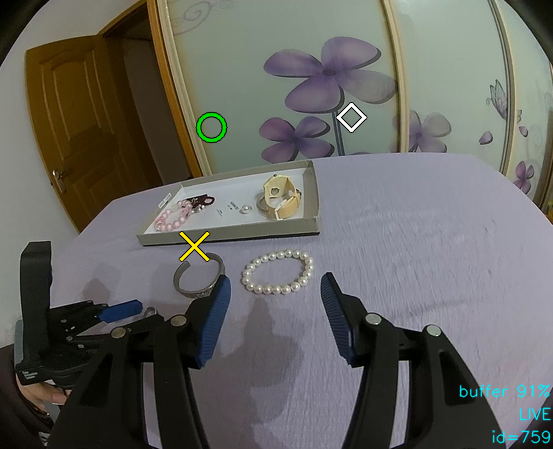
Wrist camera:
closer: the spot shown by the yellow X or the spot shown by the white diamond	The spot shown by the yellow X.
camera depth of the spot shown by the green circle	747 mm.
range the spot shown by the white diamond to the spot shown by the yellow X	696 mm.
